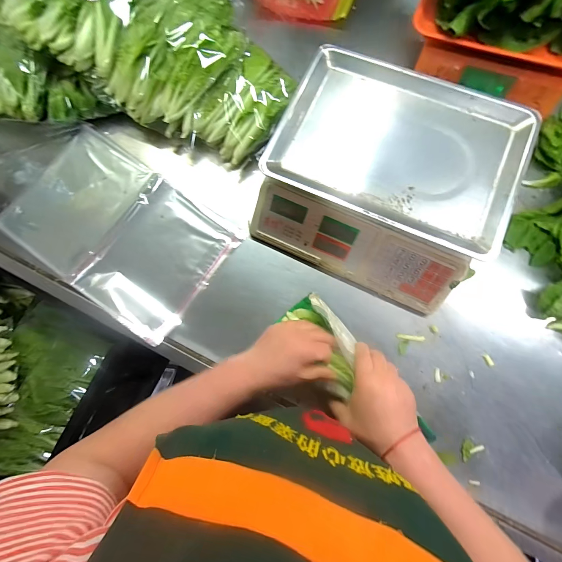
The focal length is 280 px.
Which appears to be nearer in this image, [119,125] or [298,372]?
[298,372]

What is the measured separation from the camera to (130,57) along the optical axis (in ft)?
1.519

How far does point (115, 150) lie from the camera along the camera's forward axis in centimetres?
54.3

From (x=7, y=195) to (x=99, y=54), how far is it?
0.354 m

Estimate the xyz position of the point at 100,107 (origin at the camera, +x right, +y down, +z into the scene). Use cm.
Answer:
(-34.3, -33.0, 54.0)

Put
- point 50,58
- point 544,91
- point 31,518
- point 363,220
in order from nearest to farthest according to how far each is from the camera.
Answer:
point 31,518 < point 363,220 < point 544,91 < point 50,58

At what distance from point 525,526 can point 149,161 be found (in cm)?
83.9

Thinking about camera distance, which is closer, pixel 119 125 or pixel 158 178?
pixel 158 178

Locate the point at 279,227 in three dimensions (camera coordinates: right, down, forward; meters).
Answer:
(-0.003, -0.087, 0.465)

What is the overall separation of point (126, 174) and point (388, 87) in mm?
474

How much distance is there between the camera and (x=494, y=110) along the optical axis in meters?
0.411

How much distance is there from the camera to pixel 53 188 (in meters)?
0.554

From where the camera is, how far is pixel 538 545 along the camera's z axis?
389 mm

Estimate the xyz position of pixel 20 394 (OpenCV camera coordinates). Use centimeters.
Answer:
(-50.3, 21.9, 55.2)

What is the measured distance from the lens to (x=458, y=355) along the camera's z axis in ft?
1.481

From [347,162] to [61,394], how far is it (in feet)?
2.180

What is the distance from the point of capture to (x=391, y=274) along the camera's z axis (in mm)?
441

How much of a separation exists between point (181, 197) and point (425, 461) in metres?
0.534

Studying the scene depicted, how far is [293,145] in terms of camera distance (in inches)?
16.45

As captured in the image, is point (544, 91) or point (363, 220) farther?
point (544, 91)

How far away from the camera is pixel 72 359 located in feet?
1.856

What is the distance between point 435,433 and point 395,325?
0.545ft

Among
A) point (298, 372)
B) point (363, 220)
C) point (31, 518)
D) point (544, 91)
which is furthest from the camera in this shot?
point (544, 91)
